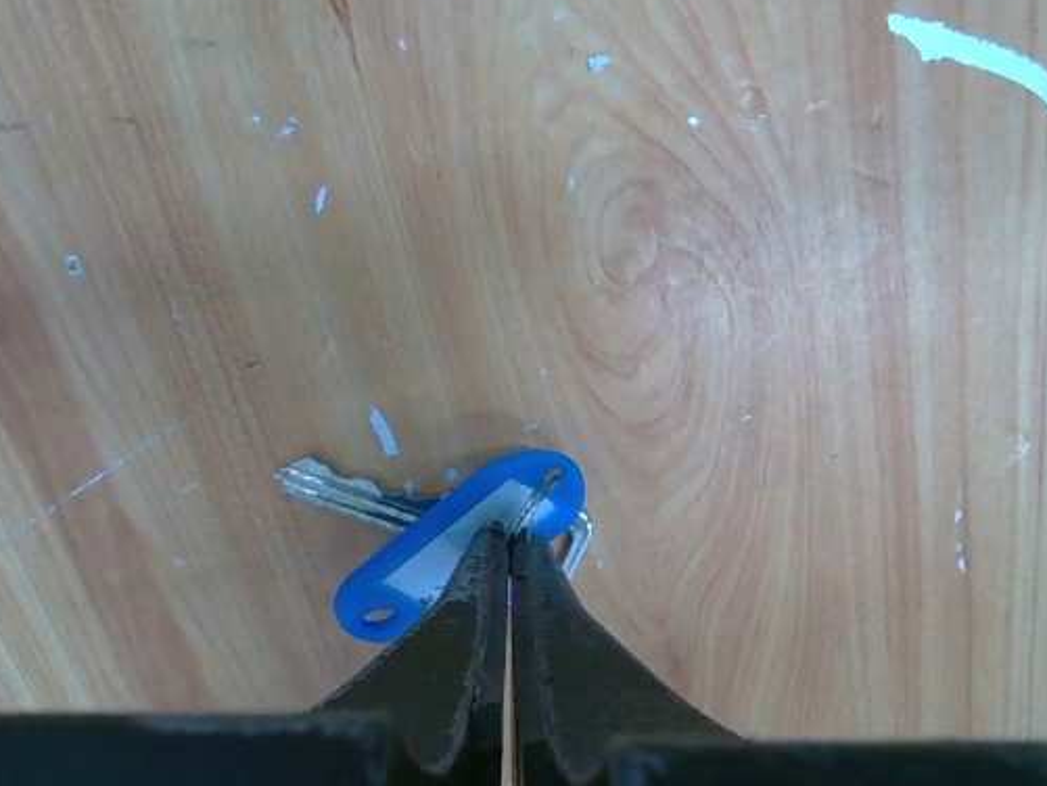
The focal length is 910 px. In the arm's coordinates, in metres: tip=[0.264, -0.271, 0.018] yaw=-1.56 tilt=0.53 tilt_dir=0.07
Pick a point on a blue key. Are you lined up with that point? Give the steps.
Blue key: pixel (412, 567)
Where the gripper would land: (513, 527)
Gap right in the image ≈ -0.017 m
Gap up in the image ≈ -0.004 m
Image right, in the arm's axes = (cos(yaw), sin(yaw)) = (cos(-1.56), sin(-1.56)) = (0.011, -1.000)
Image up, in the arm's axes = (-sin(yaw), cos(yaw)) = (1.000, 0.011)
Move = gap right × image right + gap up × image up = -0.017 × (0.011, -1.000) + (-0.004) × (1.000, 0.011) = (-0.004, 0.017) m
New position = tip + move = (0.264, -0.271) + (-0.004, 0.017) = (0.260, -0.254) m
Length of the move = √((-0.004)² + 0.017²) = 0.017 m
Lined up (within 0.02 m)? 0.017 < 0.02, so yes
